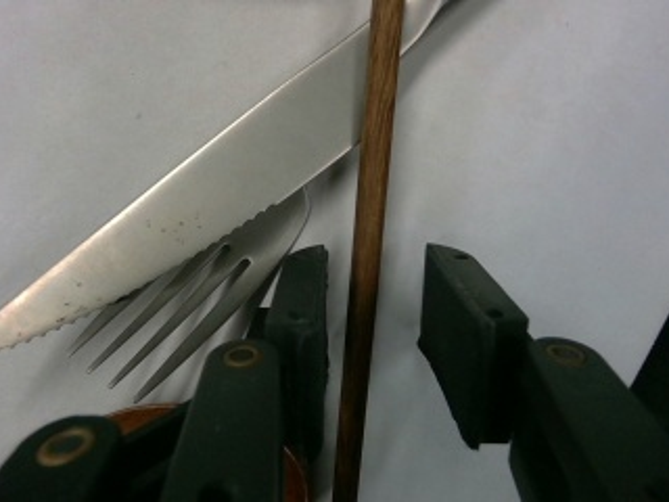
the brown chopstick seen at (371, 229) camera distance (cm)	9
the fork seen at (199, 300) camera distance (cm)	11
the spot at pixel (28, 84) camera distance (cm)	12
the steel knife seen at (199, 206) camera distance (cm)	10
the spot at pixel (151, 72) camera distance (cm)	12
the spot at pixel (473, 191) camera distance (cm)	12
